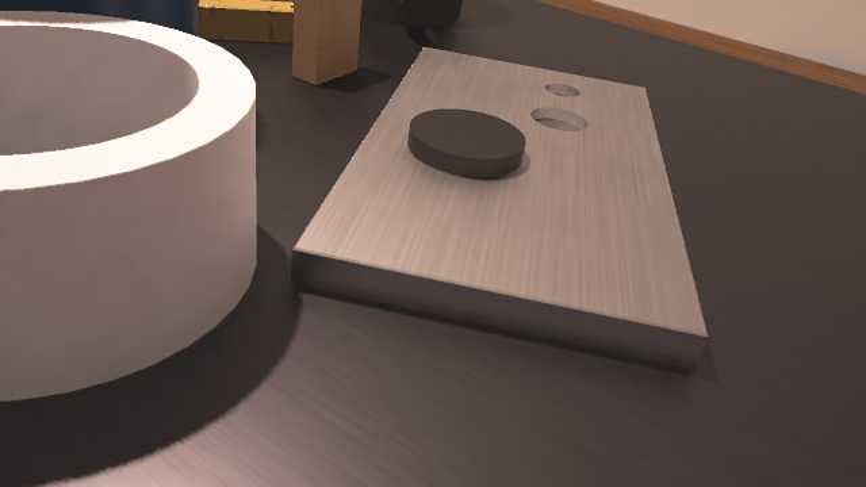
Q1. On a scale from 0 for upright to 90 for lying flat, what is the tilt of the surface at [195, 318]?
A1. Approx. 0°.

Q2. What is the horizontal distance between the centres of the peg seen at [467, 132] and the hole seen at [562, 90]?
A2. Approx. 8.7 cm.

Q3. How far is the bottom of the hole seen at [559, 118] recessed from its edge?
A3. Approx. 0.5 cm.

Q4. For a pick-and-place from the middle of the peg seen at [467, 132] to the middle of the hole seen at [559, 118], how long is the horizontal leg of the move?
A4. Approx. 5.6 cm.

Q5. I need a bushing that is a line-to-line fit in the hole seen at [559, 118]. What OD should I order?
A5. Approx. 2.3 cm.

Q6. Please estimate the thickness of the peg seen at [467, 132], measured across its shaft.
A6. Approx. 4.0 cm.

